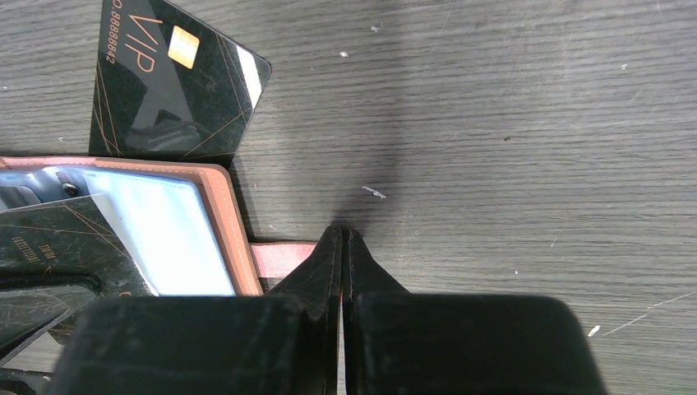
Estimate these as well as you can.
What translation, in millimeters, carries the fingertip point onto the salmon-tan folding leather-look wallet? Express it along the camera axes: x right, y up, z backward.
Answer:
(-51, 25, 14)
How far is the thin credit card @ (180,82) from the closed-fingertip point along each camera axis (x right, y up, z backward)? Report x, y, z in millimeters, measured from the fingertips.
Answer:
(-55, 57, 29)
